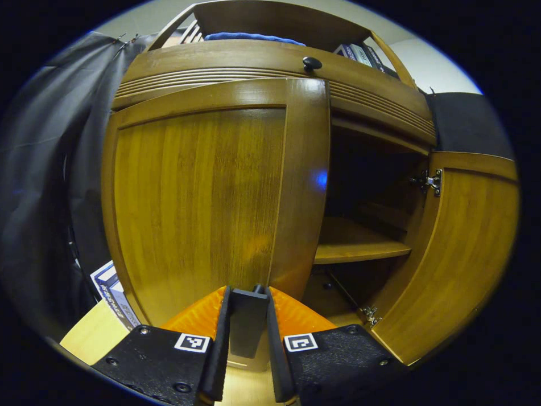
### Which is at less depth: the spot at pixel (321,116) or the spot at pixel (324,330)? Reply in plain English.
The spot at pixel (324,330), I think.

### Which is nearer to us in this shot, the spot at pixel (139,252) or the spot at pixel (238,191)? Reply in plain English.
The spot at pixel (238,191) is closer to the camera.

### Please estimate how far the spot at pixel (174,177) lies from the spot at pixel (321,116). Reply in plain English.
Around 5.5 inches.

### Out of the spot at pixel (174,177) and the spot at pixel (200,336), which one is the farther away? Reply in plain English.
That would be the spot at pixel (174,177).

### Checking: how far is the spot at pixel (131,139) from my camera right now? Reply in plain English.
Roughly 5.9 inches from the viewpoint.

